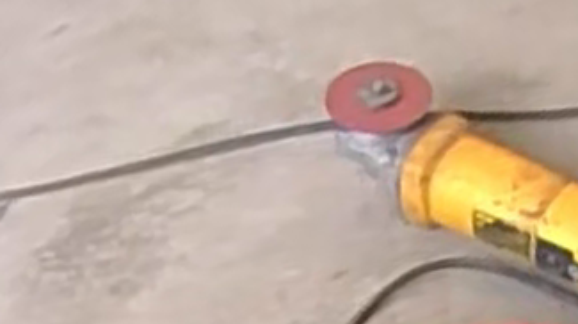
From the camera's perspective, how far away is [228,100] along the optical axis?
1108 millimetres

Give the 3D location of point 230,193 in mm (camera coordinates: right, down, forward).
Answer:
(-44, 24, 1029)

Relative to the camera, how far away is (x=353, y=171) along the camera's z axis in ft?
3.33

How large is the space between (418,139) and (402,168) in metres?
0.02

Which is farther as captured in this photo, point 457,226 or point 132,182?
point 132,182

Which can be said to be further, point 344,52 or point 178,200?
point 344,52

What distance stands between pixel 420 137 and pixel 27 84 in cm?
40.6

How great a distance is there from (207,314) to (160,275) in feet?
0.18

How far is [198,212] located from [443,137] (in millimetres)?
202

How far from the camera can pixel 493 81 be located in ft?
3.56

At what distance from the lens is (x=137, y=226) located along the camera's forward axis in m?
1.02

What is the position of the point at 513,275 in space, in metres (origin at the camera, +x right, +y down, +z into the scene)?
(0.152, 0.077, 0.901)

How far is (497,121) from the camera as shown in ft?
3.43

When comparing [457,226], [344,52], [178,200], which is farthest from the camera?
[344,52]

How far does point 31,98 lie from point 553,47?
17.36 inches

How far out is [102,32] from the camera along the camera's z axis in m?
1.23

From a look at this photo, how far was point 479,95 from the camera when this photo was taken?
3.527 ft

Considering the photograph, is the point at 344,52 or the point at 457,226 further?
the point at 344,52

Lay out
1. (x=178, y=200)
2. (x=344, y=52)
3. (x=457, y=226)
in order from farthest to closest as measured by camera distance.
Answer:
1. (x=344, y=52)
2. (x=178, y=200)
3. (x=457, y=226)

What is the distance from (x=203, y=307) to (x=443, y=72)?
1.004 feet

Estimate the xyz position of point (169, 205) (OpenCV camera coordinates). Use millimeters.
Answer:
(-90, 33, 1028)

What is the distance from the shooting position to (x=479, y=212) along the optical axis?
2.958 feet

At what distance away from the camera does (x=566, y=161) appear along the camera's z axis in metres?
0.99
